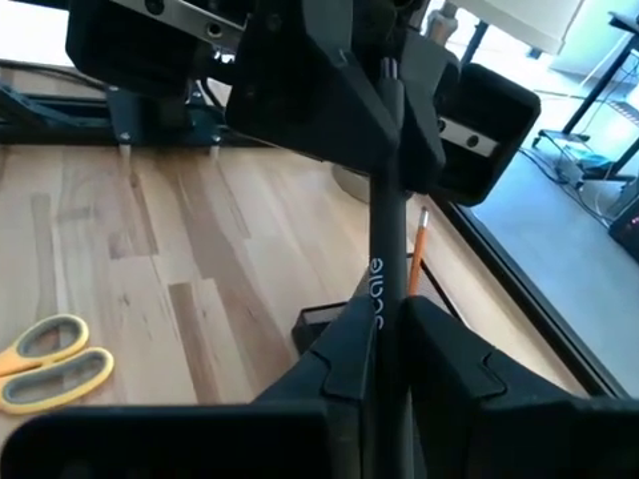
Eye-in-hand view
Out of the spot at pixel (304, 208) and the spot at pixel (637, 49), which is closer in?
the spot at pixel (304, 208)
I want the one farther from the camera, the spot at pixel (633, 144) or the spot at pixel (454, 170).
the spot at pixel (633, 144)
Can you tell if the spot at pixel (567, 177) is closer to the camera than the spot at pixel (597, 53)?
yes
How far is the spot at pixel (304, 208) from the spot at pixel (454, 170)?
1.2 feet
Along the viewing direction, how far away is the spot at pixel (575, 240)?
8.2 feet
